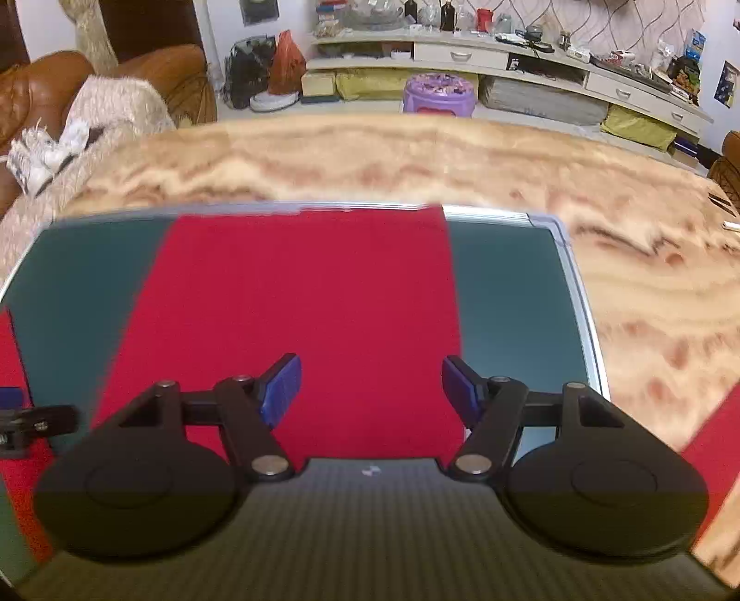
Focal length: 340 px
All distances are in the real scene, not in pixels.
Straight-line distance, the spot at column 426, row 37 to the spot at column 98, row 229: 1625 millimeters.
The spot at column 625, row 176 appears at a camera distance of 451 millimeters.
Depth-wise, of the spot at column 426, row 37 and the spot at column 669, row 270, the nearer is the spot at column 669, row 270.
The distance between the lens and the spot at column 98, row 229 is 394 millimeters.
